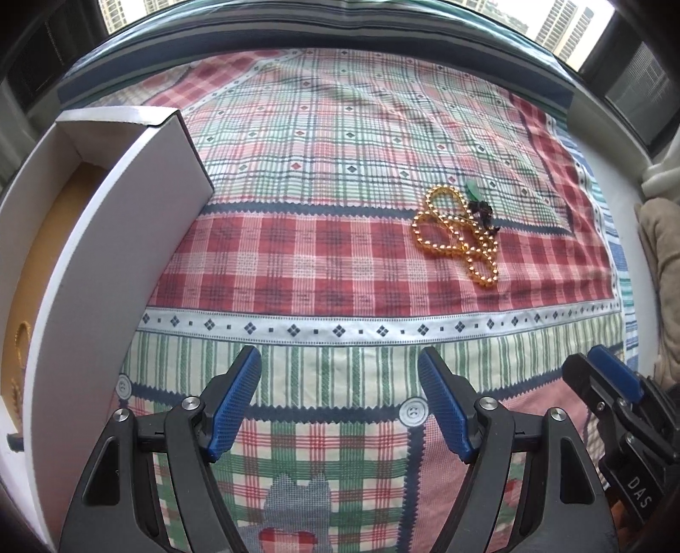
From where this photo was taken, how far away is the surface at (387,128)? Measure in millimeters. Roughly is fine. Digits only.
253

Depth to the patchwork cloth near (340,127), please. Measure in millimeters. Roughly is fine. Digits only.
248

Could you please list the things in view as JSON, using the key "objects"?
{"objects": ["gold beaded string", "dark and green item beside the beads", "open white box", "patchwork-patterned cloth", "black gripper fingers with blue pads", "windows", "tall buildings outside"]}

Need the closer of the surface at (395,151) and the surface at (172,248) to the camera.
surface at (172,248)

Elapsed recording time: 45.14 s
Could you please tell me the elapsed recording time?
The elapsed recording time is 45.14 s.

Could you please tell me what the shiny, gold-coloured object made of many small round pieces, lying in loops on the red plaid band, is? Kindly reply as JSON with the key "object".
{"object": "string of gold beads"}

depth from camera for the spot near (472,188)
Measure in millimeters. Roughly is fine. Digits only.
229

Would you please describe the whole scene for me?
A robot gripper with blue pads reaches over a surface covered with a patchwork-patterned cloth of plaids and stripes. A looped gold beaded string with a dark and green piece beside it lies on the cloth, and an open white box stands on the left. Tall buildings can be seen through the windows at the top.

